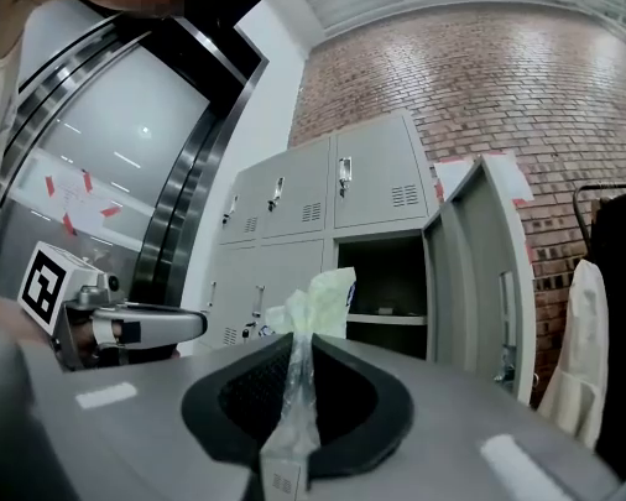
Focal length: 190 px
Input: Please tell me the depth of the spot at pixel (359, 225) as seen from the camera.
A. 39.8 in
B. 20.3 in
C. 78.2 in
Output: B.
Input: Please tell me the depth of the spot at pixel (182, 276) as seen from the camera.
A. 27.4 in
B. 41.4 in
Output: A.
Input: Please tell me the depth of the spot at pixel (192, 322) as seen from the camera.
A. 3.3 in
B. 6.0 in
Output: B.
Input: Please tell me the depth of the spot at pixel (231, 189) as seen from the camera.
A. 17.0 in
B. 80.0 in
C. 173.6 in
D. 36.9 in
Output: D.
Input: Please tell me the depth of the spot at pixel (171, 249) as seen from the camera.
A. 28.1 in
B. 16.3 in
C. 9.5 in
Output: A.
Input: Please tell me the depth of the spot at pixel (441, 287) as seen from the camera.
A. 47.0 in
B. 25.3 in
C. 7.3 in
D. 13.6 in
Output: D.
